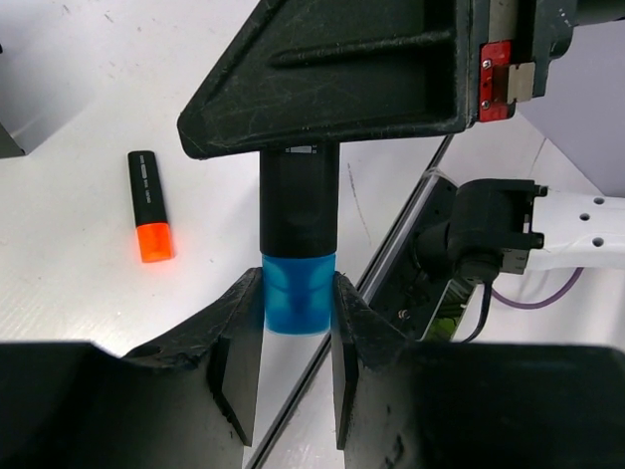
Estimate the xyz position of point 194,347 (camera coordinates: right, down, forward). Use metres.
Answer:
(-0.023, 0.022, 0.076)

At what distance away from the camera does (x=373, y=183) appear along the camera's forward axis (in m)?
0.465

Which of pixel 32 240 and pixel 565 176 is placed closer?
pixel 32 240

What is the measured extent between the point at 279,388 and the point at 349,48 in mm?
332

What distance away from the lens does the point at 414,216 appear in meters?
0.468

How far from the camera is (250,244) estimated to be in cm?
39.1

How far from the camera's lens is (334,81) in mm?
111

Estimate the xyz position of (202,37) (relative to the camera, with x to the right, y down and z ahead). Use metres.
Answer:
(-0.120, -0.215, 0.425)

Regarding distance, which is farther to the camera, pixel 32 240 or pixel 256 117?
pixel 32 240

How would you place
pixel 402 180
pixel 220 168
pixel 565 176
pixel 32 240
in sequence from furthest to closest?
pixel 565 176, pixel 402 180, pixel 220 168, pixel 32 240

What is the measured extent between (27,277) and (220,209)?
17.0 cm

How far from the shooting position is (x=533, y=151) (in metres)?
0.581

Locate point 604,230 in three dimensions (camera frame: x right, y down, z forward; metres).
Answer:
(0.228, -0.003, 0.301)

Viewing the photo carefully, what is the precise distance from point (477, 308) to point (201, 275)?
1.097ft

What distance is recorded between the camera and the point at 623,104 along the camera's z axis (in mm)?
494

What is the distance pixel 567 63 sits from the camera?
1.611ft

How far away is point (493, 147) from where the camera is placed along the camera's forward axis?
55.0cm

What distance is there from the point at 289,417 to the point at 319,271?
0.280 meters

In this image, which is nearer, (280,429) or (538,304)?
(280,429)

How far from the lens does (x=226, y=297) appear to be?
114mm

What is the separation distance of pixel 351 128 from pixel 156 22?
0.396 metres

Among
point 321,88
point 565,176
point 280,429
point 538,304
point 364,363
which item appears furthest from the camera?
point 565,176

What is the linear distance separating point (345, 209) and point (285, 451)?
9.90 inches
